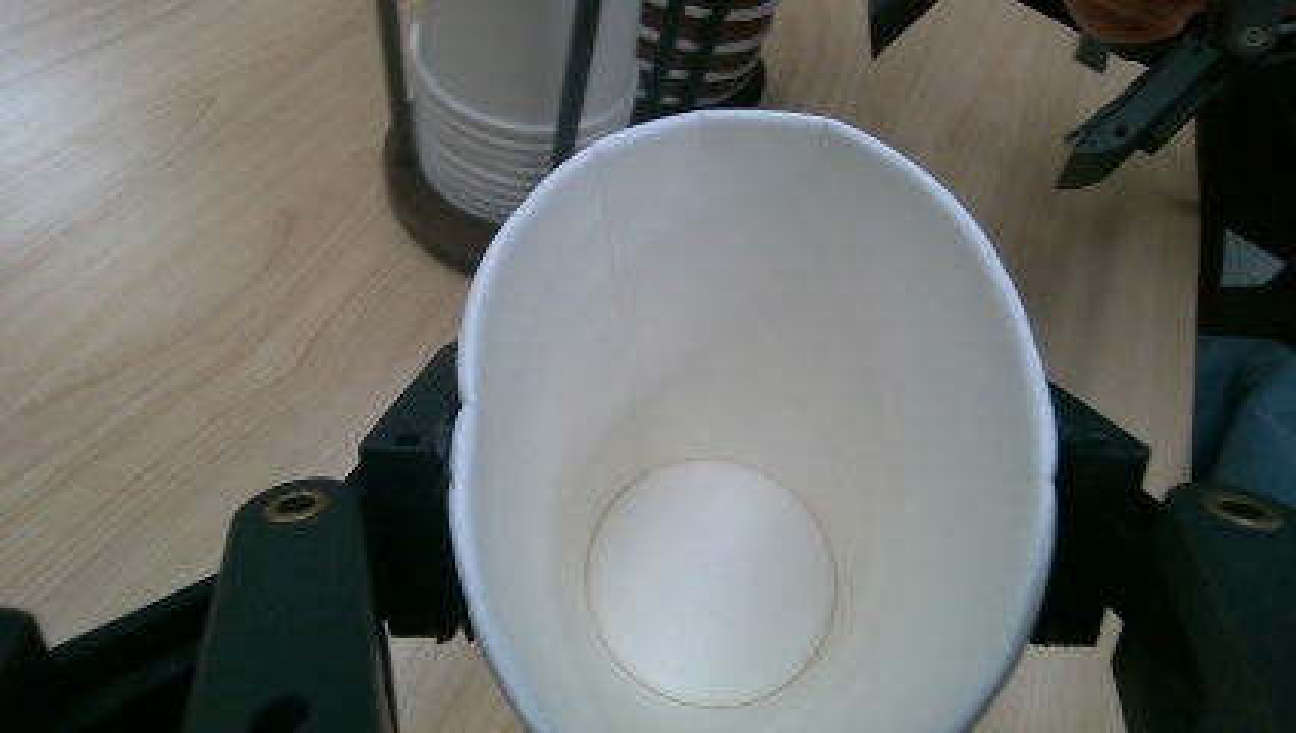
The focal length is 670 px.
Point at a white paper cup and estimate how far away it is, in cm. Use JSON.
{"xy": [753, 490], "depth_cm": 13.9}
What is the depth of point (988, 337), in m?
0.078
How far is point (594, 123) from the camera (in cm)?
21.3
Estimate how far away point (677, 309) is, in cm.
10.8
